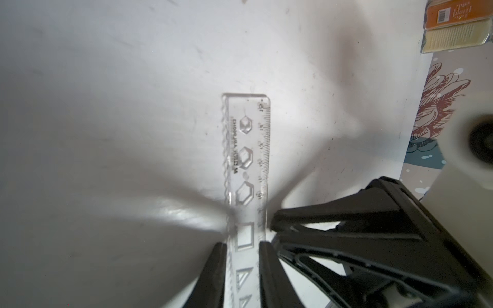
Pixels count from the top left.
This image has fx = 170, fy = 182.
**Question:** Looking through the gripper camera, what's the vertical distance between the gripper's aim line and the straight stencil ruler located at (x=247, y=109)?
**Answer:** Up: 6.6cm

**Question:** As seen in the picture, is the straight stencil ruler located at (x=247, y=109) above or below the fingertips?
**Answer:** Above

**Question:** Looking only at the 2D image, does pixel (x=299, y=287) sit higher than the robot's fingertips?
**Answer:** No

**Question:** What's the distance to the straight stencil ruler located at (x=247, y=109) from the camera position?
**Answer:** 8.6cm

